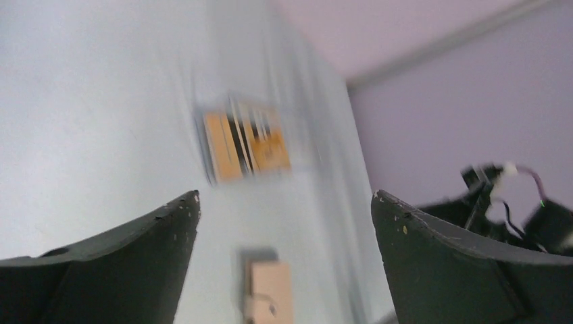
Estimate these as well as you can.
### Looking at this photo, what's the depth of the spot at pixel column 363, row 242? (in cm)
Its depth is about 67.1 centimetres.

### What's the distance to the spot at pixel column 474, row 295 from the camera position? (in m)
The camera is 0.068 metres from the spot at pixel column 474, row 295.

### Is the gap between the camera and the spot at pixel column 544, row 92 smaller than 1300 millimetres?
Yes

